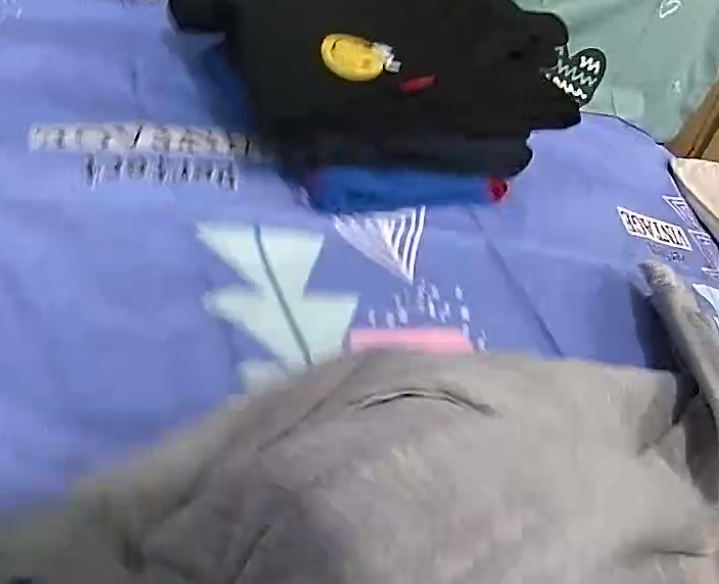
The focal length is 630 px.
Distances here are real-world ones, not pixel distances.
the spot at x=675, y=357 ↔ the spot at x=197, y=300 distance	41.9 cm
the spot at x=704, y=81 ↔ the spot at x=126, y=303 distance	105.0 cm
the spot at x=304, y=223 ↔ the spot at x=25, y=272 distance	18.4 cm
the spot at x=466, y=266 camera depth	46.1 cm
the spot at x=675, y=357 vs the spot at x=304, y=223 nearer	the spot at x=304, y=223
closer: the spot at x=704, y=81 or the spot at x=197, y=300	the spot at x=197, y=300
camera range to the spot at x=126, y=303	30.4 cm
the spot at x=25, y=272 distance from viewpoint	29.0 cm
